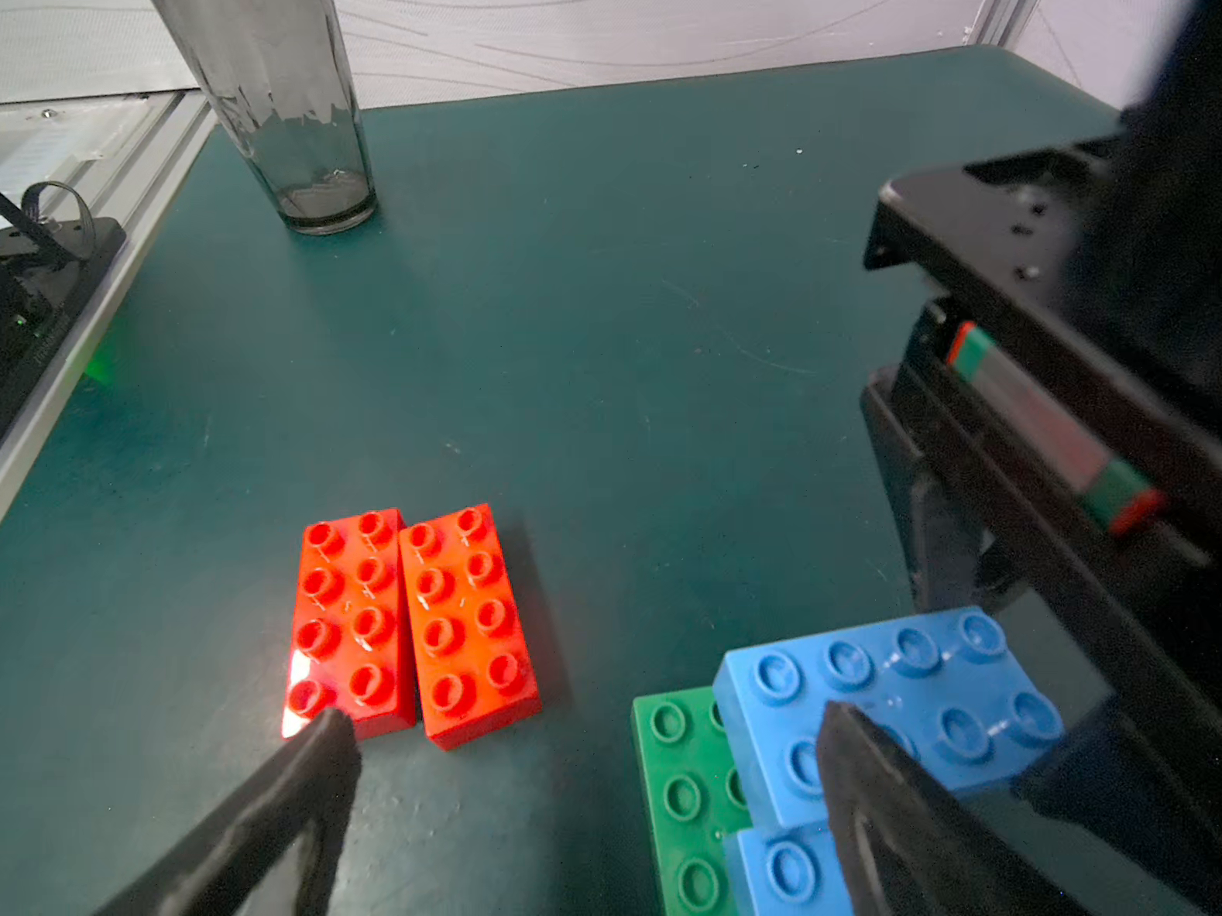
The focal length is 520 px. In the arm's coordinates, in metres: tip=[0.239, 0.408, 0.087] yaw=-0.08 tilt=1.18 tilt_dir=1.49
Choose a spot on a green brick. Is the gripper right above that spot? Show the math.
Green brick: at (679, 790)
Spot straight below the gripper: (563, 815)
Error right in the image ≈ 0.030 m
Error up in the image ≈ 0.002 m
Image right, in the arm's axes = (cos(yaw), sin(yaw)) = (cos(-0.08), sin(-0.08)) = (0.997, -0.080)
Image up, in the arm's axes = (-sin(yaw), cos(yaw)) = (0.080, 0.997)
Move = error right * image right + error up * image up = 0.030 * (0.997, -0.080) + 0.002 * (0.080, 0.997) = (0.030, 0.000) m
Target = tip + move = (0.239, 0.408) + (0.030, 0.000) = (0.269, 0.408) m
Distance to move = sqrt(0.030^2 + 0.000^2) = 0.030 m
Lined up (within 0.02 m)? 0.030 >= 0.02, so no
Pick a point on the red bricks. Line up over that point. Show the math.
Red bricks: at (365, 615)
Spot straight below the gripper: (563, 815)
Error right in the image ≈ -0.064 m
Error up in the image ≈ 0.045 m
Image right, in the arm's axes = (cos(yaw), sin(yaw)) = (cos(-0.08), sin(-0.08)) = (0.997, -0.080)
Image up, in the arm's axes = (-sin(yaw), cos(yaw)) = (0.080, 0.997)
Move = error right * image right + error up * image up = -0.064 * (0.997, -0.080) + 0.045 * (0.080, 0.997) = (-0.060, 0.050) m
Target = tip + move = (0.239, 0.408) + (-0.060, 0.050) = (0.179, 0.458) m
Distance to move = sqrt((-0.060)^2 + 0.050^2) = 0.078 m
Lined up before moving (within 0.02 m)? 0.078 >= 0.02, so no
